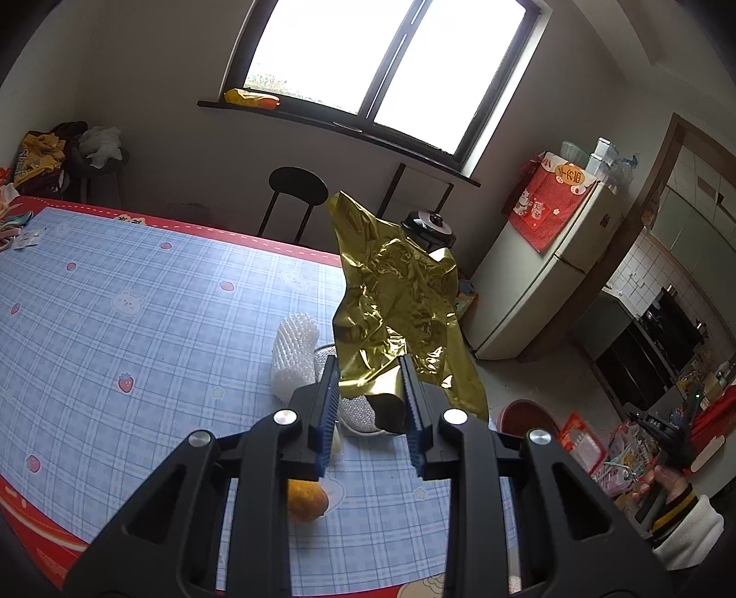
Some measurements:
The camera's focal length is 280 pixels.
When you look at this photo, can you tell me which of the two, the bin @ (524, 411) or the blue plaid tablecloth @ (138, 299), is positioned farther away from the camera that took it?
bin

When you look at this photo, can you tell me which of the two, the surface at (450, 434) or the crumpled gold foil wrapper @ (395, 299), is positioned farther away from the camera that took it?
crumpled gold foil wrapper @ (395, 299)

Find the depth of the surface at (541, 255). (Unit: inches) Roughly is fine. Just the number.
54

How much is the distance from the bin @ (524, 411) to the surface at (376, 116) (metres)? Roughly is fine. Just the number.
1.46

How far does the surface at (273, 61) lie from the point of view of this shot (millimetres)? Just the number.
927

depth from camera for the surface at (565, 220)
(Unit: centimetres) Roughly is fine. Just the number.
122

